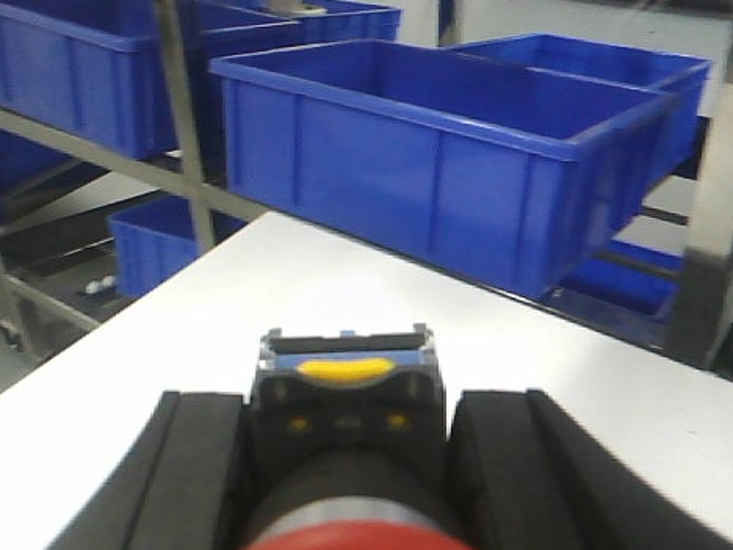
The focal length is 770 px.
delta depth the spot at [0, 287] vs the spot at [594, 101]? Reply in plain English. With the spot at [594, 101] set to zero depth, the spot at [0, 287] sits at 25 inches.
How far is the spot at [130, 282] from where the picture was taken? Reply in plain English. The camera's distance to the spot at [130, 282] comes out to 60 inches.
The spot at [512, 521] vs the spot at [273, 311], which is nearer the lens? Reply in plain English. For the spot at [512, 521] versus the spot at [273, 311], closer to the camera is the spot at [512, 521].
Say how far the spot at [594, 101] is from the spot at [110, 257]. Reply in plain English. The direct distance between the spot at [594, 101] and the spot at [110, 257] works out to 47 inches.
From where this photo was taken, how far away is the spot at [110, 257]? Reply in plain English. In this image, the depth of the spot at [110, 257] is roughly 71 inches.
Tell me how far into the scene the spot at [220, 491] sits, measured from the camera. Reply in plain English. The spot at [220, 491] has a depth from the camera of 4 inches.
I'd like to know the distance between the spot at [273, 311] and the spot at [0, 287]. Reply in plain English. As the crow flies, the spot at [273, 311] to the spot at [0, 287] is 46 inches.
